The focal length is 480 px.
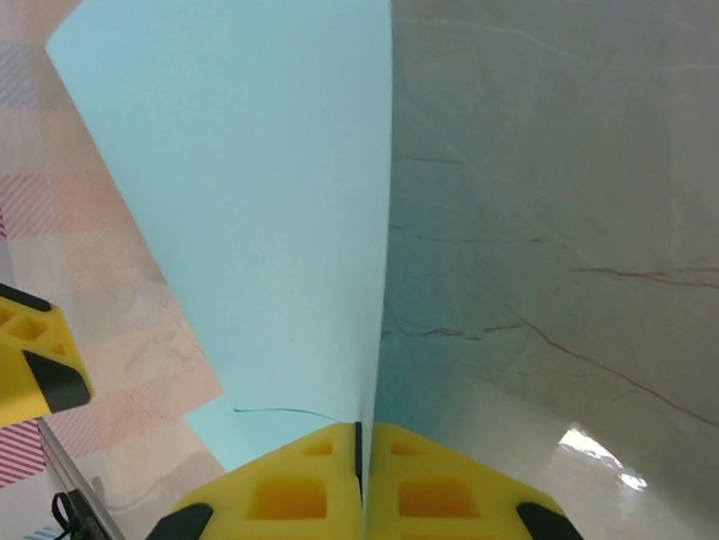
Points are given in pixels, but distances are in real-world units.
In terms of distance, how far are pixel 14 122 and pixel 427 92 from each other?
495mm

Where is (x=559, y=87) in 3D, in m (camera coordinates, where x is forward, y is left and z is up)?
(0.086, -0.036, 0.032)

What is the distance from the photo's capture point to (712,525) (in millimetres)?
80

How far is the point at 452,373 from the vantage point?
0.378 ft

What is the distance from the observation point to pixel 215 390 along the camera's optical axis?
214mm

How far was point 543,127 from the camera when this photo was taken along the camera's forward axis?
89mm

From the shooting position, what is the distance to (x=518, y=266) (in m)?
0.098

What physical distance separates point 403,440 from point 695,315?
5.1 centimetres

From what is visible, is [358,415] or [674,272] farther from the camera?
[358,415]

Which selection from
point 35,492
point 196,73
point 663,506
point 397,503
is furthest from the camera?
point 35,492

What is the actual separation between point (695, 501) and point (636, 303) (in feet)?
0.114

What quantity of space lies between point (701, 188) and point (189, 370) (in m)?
0.219

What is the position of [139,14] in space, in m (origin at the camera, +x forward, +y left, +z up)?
(0.197, 0.091, 0.106)

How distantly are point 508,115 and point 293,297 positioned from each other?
0.085m

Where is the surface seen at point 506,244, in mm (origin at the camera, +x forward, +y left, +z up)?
(99, -30, 5)

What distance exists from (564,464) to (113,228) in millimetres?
272

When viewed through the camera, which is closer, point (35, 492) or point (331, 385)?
point (331, 385)

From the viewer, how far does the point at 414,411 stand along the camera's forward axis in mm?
127

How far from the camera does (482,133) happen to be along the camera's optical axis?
0.323 ft

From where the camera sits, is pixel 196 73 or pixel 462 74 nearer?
pixel 462 74

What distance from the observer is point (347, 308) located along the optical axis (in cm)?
13.4

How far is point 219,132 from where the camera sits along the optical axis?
165 mm

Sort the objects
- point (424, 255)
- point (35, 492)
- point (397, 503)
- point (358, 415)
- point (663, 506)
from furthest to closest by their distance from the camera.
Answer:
point (35, 492)
point (358, 415)
point (424, 255)
point (663, 506)
point (397, 503)
